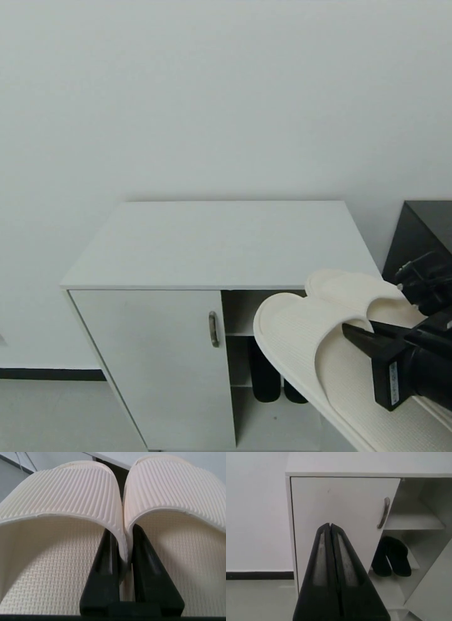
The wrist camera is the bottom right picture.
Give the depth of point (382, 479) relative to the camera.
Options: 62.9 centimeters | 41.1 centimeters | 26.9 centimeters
41.1 centimeters
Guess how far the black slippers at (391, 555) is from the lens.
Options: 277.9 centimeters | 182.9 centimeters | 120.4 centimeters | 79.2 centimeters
79.2 centimeters
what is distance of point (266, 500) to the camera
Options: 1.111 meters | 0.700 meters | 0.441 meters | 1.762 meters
0.700 meters
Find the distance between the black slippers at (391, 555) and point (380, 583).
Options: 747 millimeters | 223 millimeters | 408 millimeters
223 millimeters
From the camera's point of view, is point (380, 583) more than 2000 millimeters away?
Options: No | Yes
No
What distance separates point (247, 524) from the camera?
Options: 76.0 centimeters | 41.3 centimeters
76.0 centimeters
